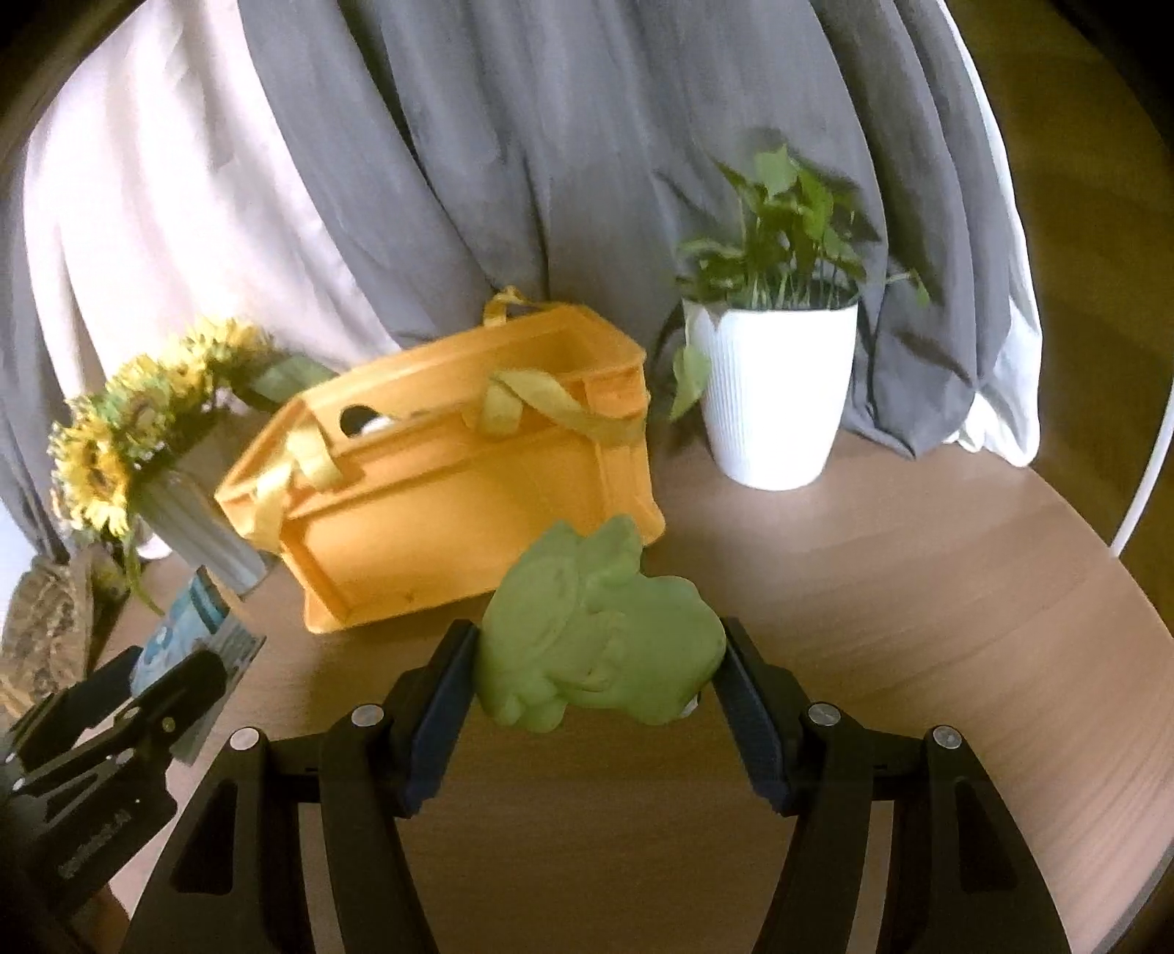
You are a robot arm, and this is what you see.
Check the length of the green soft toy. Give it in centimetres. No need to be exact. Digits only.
6
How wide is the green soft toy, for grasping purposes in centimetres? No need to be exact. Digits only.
4
